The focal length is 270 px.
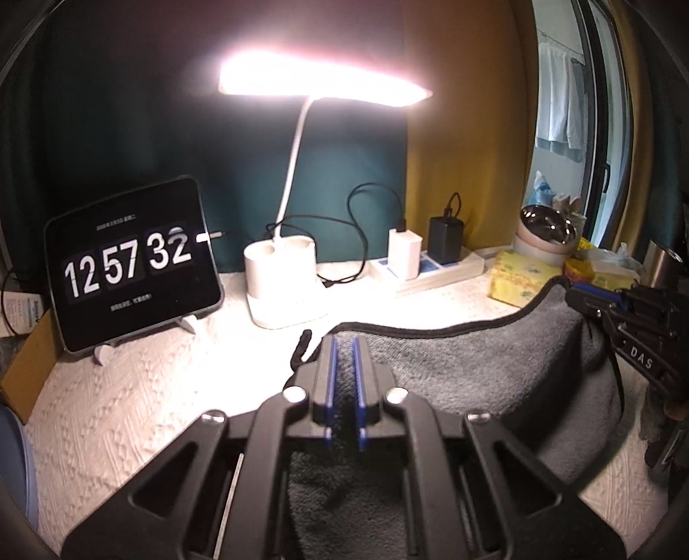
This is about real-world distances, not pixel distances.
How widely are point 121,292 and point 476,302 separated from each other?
0.470 metres

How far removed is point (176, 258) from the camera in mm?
280

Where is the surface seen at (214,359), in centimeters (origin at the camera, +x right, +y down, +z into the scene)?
(-13.4, 8.4, 24.6)

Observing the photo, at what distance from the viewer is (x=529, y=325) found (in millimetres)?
130

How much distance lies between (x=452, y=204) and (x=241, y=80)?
36.5 cm

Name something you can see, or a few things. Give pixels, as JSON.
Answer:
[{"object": "desk", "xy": [128, 409]}]

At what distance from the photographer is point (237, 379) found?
0.744 feet

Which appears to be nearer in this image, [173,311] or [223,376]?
[223,376]

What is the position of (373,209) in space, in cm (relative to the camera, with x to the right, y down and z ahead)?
(4.5, -10.2, 37.2)

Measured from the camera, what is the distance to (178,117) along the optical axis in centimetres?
24.6

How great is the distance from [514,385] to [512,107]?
0.428 meters

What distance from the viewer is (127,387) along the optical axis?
190 mm

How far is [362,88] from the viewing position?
15.8 centimetres

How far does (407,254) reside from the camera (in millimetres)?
330

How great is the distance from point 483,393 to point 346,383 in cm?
6.4

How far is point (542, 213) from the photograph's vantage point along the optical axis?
1.219 feet

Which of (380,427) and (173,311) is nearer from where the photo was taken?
(380,427)

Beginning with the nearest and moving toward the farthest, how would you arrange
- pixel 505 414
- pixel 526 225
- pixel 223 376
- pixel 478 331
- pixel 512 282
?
pixel 505 414 < pixel 478 331 < pixel 223 376 < pixel 512 282 < pixel 526 225
